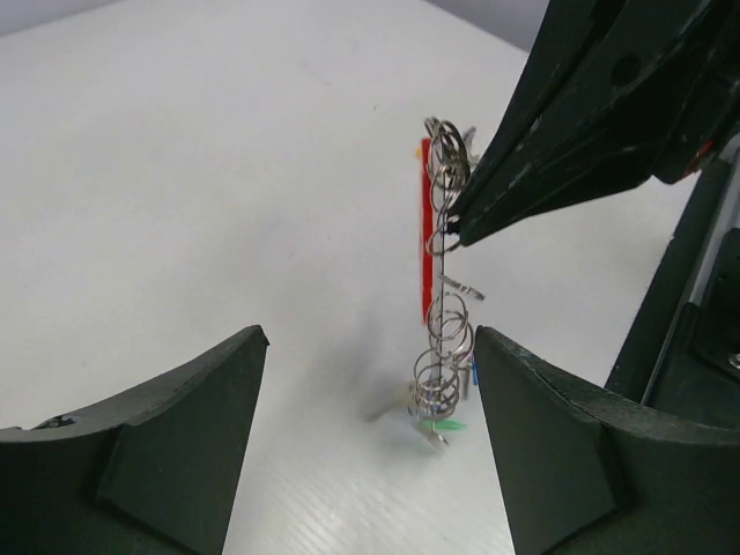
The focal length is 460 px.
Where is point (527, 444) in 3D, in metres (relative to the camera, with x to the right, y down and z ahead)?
(0.035, 0.036, 0.101)

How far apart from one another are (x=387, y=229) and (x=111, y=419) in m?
0.355

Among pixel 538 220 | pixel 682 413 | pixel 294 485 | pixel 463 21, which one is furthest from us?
pixel 463 21

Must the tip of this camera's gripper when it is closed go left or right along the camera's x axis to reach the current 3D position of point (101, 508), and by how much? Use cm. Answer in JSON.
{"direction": "left", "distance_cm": 3.7}

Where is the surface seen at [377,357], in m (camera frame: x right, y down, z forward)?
(0.004, 0.055, 0.344)

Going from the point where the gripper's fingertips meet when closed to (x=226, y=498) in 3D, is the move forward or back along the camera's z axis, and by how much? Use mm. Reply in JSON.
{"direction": "back", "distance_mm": 35}

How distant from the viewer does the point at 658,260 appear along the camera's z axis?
1.477ft

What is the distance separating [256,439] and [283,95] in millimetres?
384

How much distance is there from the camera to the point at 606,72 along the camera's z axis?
138mm

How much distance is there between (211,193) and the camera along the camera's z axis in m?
0.412

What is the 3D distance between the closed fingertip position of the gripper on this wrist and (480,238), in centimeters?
6.9

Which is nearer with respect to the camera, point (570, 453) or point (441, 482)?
point (570, 453)

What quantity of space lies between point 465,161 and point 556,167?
0.035 metres

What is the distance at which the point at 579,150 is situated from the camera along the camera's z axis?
16.4 cm

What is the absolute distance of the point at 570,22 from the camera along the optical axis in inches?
5.66

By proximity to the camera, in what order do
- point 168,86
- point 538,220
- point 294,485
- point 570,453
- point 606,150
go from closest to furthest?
1. point 570,453
2. point 606,150
3. point 294,485
4. point 538,220
5. point 168,86

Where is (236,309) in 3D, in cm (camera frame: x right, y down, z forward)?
(-10.5, 1.9, 34.9)

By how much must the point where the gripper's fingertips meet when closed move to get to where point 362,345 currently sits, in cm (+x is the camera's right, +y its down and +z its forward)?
(-0.6, 2.9, 19.9)

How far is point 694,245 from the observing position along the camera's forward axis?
0.477 metres

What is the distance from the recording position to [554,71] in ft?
0.492

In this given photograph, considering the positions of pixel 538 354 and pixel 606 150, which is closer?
pixel 606 150

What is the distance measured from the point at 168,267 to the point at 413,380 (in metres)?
0.213

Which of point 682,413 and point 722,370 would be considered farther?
point 722,370

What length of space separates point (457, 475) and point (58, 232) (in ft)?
1.185

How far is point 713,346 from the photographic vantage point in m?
0.393

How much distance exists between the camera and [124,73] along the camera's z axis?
497 mm

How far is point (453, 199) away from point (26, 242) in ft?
1.156
